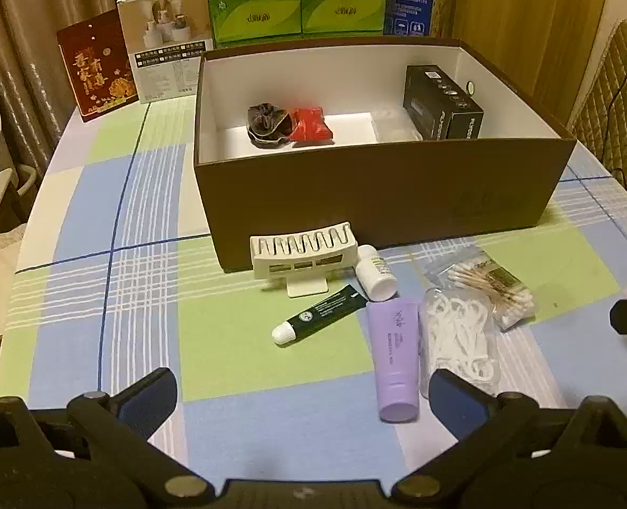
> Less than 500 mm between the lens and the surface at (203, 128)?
Yes
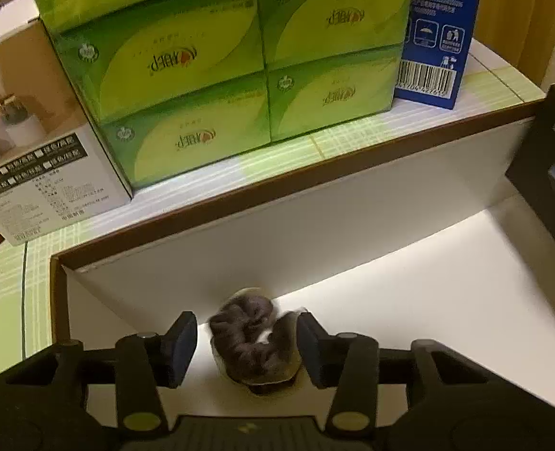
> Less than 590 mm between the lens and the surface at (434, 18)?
Yes
